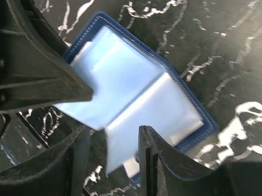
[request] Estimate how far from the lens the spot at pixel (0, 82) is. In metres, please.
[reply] 0.16 m
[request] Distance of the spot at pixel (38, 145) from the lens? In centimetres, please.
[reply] 32 cm
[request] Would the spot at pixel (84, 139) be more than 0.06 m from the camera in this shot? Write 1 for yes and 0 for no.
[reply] 1
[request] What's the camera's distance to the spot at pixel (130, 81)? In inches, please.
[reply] 8 in
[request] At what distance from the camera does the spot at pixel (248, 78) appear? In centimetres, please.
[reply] 20 cm
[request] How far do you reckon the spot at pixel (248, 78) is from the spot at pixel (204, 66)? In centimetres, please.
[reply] 4 cm
